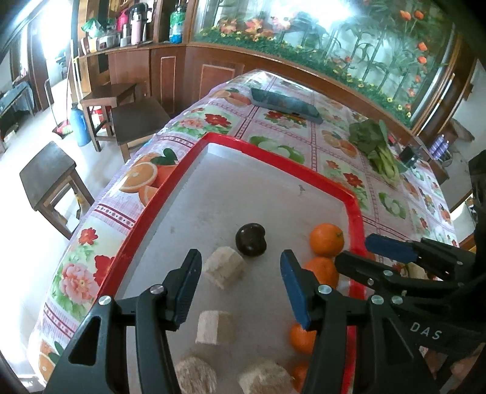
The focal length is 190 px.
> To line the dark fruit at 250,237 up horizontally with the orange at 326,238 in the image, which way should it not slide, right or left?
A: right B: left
B
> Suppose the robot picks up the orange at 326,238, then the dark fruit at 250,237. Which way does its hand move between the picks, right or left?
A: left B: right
A
